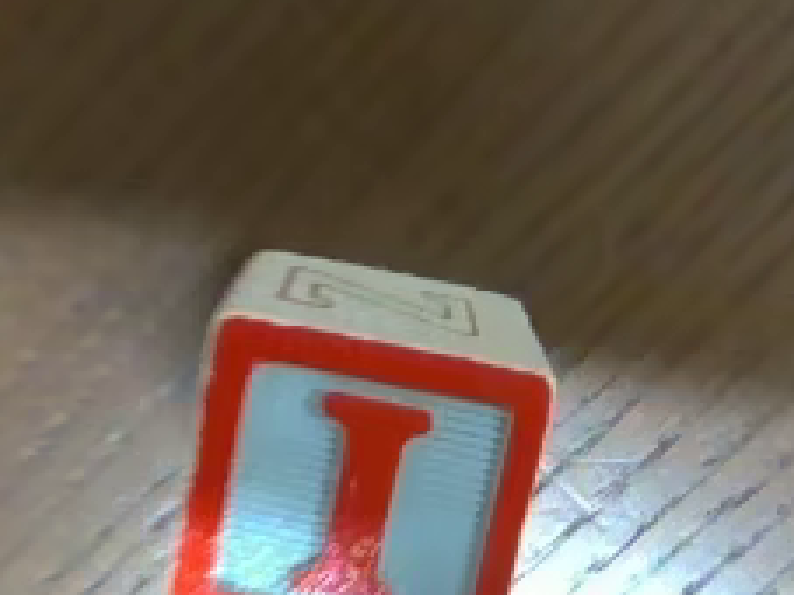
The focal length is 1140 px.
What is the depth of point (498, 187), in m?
0.12
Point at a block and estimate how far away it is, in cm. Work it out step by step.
Location: (379, 383)
Edges: (201, 432), (534, 479)
Apparent size = √((534 − 201)² + (479 − 432)²) = 336 px
Real size ≈ 2.8 cm
Depth = focal length × real size / apparent size = 1140 × 2.8 / 336 = 9.5 cm
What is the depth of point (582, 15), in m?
0.12
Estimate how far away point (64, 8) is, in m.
0.12
